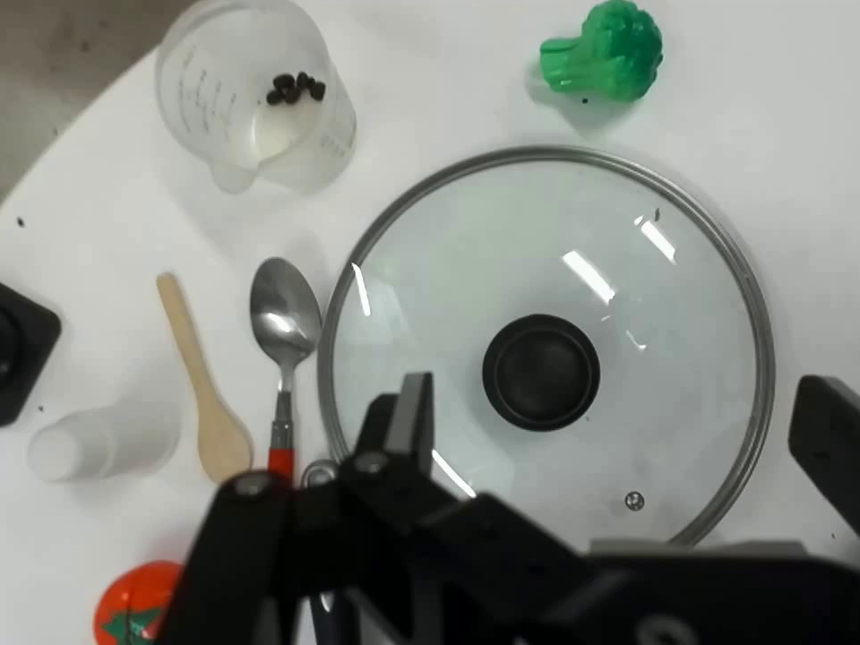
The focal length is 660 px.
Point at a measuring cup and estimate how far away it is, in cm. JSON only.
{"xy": [259, 90], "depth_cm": 38.4}
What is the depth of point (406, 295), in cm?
38.1
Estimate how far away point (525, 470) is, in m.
0.370
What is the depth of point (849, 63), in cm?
36.4
